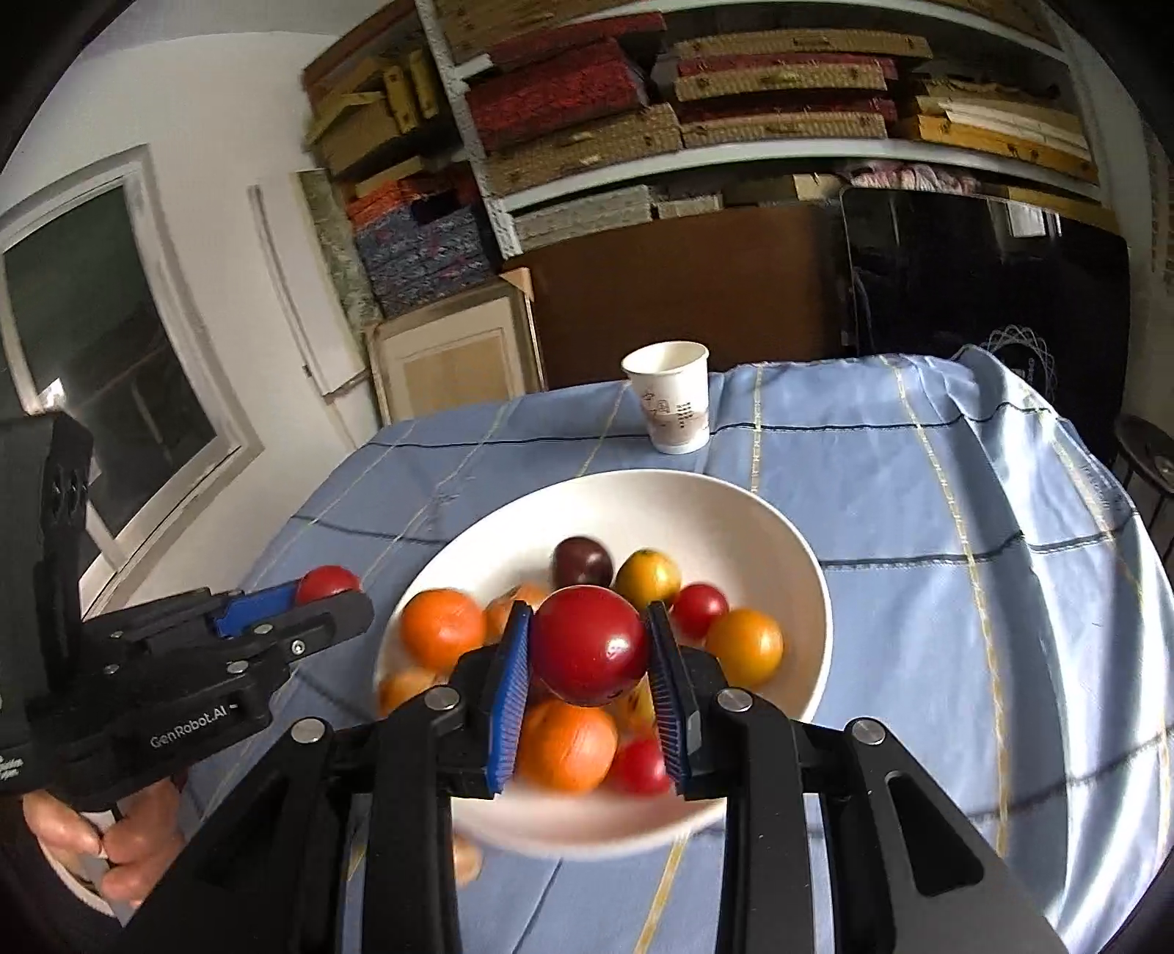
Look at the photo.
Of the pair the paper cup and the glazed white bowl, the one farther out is the paper cup.
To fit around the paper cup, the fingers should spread 6 cm.
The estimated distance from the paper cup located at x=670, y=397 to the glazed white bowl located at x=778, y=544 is 16 cm.
